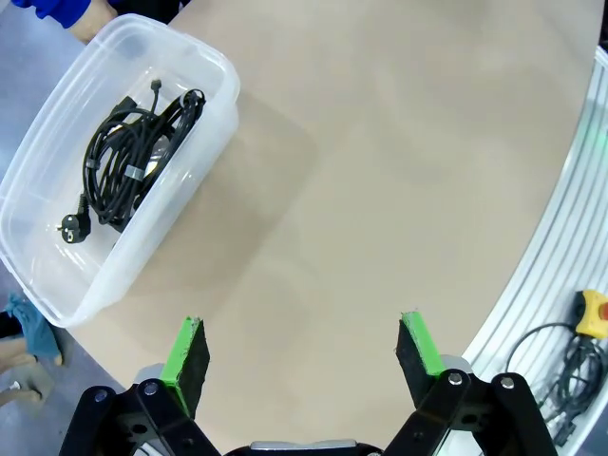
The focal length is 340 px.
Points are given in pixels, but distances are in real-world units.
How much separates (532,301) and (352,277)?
1.238ft

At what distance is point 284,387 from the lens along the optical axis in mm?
387

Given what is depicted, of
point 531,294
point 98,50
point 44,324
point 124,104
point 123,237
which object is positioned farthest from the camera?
point 44,324

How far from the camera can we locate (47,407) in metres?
1.298

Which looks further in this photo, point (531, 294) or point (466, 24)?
point (531, 294)

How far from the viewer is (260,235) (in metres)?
0.399

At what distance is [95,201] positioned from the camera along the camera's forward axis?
0.381 meters

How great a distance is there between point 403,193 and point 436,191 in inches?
1.66

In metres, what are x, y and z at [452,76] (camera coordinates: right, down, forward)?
(0.201, -0.211, 0.399)

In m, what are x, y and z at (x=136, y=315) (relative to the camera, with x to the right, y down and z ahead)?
(-0.214, 0.105, 0.401)

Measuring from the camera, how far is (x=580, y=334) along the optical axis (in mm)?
482

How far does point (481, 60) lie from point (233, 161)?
1.217 ft

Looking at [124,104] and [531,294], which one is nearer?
[124,104]

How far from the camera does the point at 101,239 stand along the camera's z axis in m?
0.399

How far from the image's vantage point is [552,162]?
1.261 feet

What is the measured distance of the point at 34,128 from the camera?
30.9 cm

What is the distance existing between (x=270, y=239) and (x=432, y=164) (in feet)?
0.706
